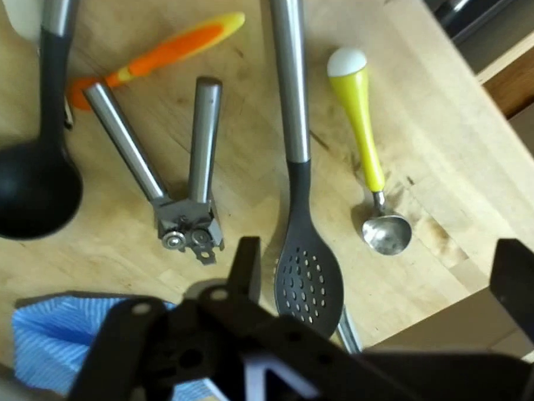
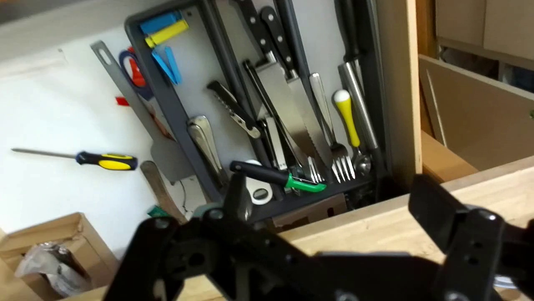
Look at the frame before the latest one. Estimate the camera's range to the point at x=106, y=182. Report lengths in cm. 39.6
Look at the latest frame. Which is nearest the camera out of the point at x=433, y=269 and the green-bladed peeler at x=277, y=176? point at x=433, y=269
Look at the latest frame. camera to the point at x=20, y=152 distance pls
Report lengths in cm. 51.6
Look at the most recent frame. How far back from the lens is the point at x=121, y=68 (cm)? 46.6
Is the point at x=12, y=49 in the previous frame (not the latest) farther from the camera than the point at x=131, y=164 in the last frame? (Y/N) N.
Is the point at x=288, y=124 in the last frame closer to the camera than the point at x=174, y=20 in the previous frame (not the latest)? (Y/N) N.
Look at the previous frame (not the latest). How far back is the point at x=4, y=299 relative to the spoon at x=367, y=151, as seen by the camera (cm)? 16.8
